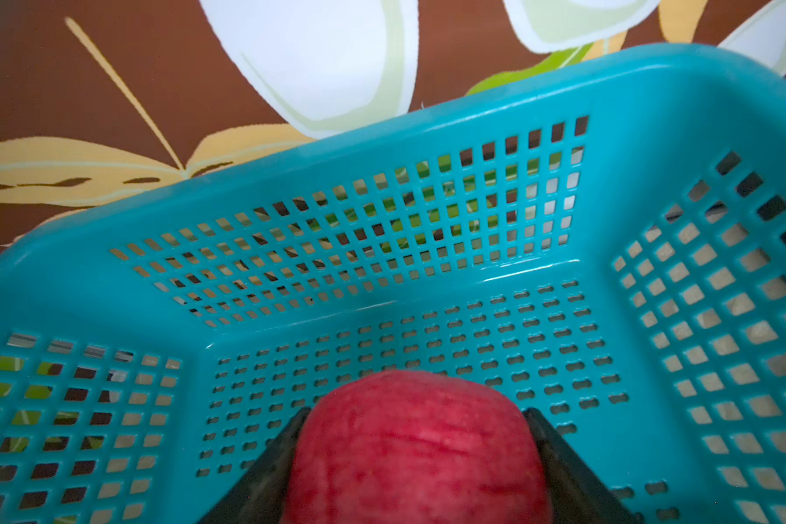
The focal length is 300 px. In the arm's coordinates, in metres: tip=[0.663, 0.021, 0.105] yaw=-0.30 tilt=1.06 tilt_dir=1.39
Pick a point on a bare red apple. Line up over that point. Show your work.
Bare red apple: at (415, 464)
Going straight down, the gripper lands at: (418, 426)
Error right in the picture: about 0.007 m
Error up in the picture: about -0.010 m
Picture right, in the arm's axes = (cos(yaw), sin(yaw)) = (cos(-0.30), sin(-0.30)) = (0.955, -0.296)
Picture up, in the arm's axes = (-sin(yaw), cos(yaw)) = (0.296, 0.955)
Move = error right * picture right + error up * picture up = 0.007 * (0.955, -0.296) + (-0.010) * (0.296, 0.955) = (0.004, -0.012) m
New position = tip + move = (0.663, 0.021) + (0.004, -0.012) = (0.667, 0.009) m
Distance to move = sqrt(0.004^2 + (-0.012)^2) = 0.013 m
Already lined up (within 0.02 m)? 0.013 < 0.02, so yes
